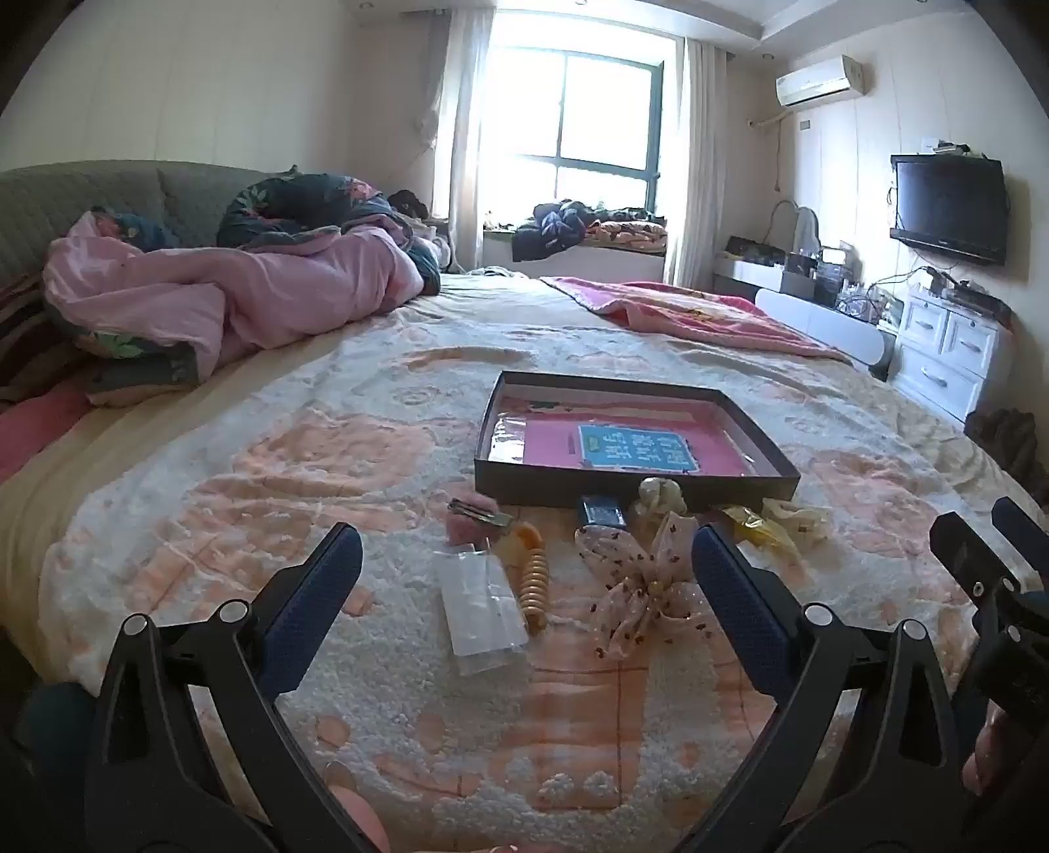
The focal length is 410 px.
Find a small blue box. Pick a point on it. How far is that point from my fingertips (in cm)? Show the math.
Where the fingertips would meet: at (522, 523), depth ≈ 13.1 cm
Small blue box: at (600, 510), depth ≈ 28.5 cm
Forward = object depth − fingertip depth = 28.5 − 13.1 = 15.4 cm
Right of the fingertips ≈ 5.6 cm
Down from the fingertips ≈ 3.2 cm
Total distance = √(forward² + right² + down²) = √(15.4² + 5.6² + 3.2²) = 16.7 cm
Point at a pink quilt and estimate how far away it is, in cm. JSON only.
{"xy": [229, 295], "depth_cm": 58.2}
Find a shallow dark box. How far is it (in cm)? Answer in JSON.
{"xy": [629, 489], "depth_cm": 31.1}
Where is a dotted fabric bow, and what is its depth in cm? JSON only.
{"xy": [639, 587], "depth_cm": 21.3}
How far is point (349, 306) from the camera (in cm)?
81.6
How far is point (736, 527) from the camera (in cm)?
27.7
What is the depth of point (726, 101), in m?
2.15
